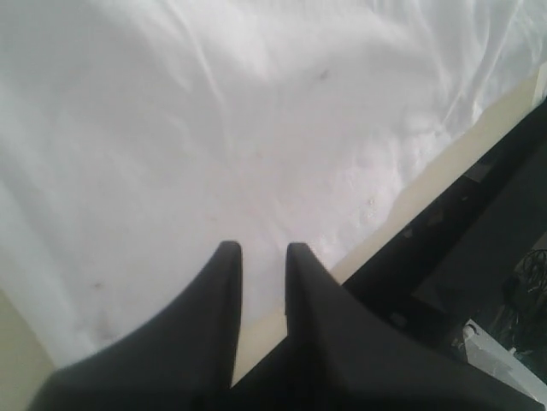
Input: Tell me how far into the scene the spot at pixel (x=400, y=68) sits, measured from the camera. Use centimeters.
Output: Approximately 24.7 cm.
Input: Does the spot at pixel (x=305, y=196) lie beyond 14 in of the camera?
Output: no
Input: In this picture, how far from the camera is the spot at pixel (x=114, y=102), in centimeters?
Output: Looks like 16.0 cm.
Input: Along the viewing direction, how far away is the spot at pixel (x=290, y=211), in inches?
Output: Depth: 8.8 in.
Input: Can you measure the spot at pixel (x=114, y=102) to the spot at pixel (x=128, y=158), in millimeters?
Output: Around 22 mm, point to point.
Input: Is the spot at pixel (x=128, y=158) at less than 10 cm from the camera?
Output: no
